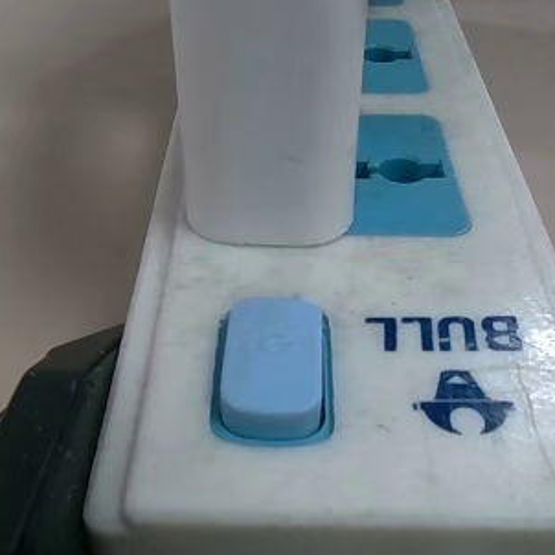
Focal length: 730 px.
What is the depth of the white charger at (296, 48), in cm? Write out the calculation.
Physical size ≈ 2.3 cm
Endpoints: (173, 48), (364, 48)
Apparent size = 364 - 173 = 191 px
Distance from the camera = focal length * physical size / apparent size = 730 * 2.3 / 191 = 8.8 cm
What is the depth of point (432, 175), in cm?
11.7
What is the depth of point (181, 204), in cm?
11.0
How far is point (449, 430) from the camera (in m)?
0.077
